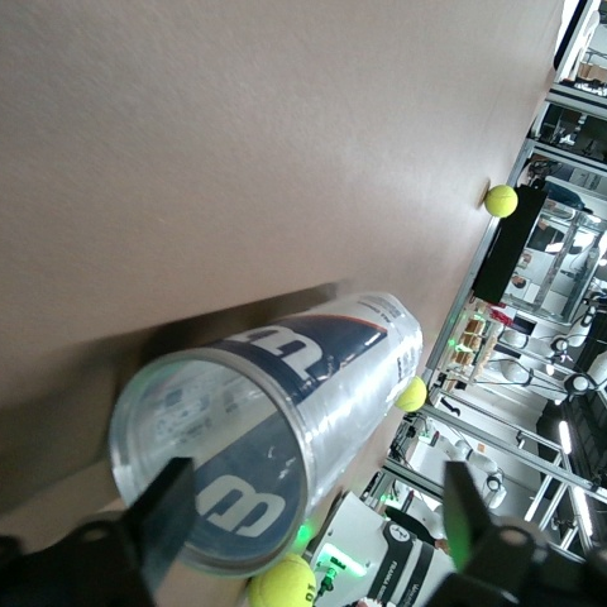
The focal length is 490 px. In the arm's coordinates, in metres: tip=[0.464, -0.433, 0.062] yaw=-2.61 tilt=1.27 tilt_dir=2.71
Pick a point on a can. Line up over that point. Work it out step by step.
Can: pixel (235, 417)
Going straight down, the gripper lands at: (174, 413)
Gap right in the picture ≈ 0.012 m
Gap up in the picture ≈ -0.017 m
Picture right, in the arm's axes = (cos(yaw), sin(yaw)) = (cos(-2.61), sin(-2.61)) = (-0.862, -0.507)
Picture up, in the arm's axes = (-sin(yaw), cos(yaw)) = (0.507, -0.862)
Move = gap right × picture right + gap up × picture up = 0.012 × (-0.862, -0.507) + (-0.017) × (0.507, -0.862) = (-0.019, 0.009) m
Target = tip + move = (0.464, -0.433) + (-0.019, 0.009) = (0.445, -0.424) m
Distance to move = √((-0.019)² + 0.009²) = 0.021 m
Lined up before moving (within 0.02 m)? 0.021 ≥ 0.02, so no
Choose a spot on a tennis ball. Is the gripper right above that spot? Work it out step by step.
Tennis ball: pixel (286, 584)
Going straight down, the gripper lands at: (174, 413)
Gap right in the picture ≈ -0.028 m (as if seen from straight overhead; perspective puts the point's pixel right of the landing spot)
Gap up in the picture ≈ -0.359 m
Picture right, in the arm's axes = (cos(yaw), sin(yaw)) = (cos(-2.61), sin(-2.61)) = (-0.862, -0.507)
Picture up, in the arm's axes = (-sin(yaw), cos(yaw)) = (0.507, -0.862)
Move = gap right × picture right + gap up × picture up = -0.028 × (-0.862, -0.507) + (-0.359) × (0.507, -0.862) = (-0.158, 0.324) m
Target = tip + move = (0.464, -0.433) + (-0.158, 0.324) = (0.306, -0.109) m
Distance to move = √((-0.158)² + 0.324²) = 0.360 m
Lined up (within 0.02 m)? 0.360 ≥ 0.02, so no
